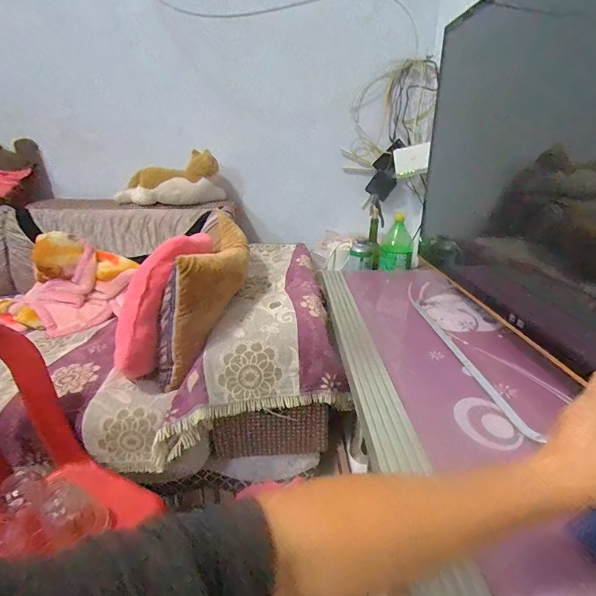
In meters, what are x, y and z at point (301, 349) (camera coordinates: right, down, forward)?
(0.007, 0.108, 0.754)

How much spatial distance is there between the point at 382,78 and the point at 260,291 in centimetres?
97.1

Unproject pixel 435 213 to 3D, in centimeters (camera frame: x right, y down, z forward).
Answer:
(45.9, -28.2, 119.1)

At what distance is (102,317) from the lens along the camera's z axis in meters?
1.13

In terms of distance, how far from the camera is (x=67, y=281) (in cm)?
113.3

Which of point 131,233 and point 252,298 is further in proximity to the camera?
point 131,233

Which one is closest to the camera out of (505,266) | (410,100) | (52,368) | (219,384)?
(219,384)

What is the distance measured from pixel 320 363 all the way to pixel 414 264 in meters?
0.56

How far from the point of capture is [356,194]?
1.51 meters

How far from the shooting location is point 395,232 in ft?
3.68

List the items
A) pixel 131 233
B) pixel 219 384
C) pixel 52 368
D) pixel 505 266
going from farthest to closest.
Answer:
pixel 131 233 → pixel 505 266 → pixel 52 368 → pixel 219 384

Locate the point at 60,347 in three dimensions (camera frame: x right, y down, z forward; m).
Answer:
(-0.669, 0.139, 1.006)

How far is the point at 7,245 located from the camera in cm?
122.0

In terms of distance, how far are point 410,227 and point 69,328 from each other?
131.1 cm

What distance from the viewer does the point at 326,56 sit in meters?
1.29

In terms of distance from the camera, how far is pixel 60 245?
110.9 cm

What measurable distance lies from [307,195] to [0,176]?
1.10m

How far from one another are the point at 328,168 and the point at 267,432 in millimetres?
1096

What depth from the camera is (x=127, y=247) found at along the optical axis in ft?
4.05

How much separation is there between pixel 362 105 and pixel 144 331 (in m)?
1.16

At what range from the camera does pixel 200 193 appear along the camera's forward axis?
1.33 m

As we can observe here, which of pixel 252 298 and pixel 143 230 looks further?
pixel 143 230

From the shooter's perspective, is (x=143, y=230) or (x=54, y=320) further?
(x=143, y=230)
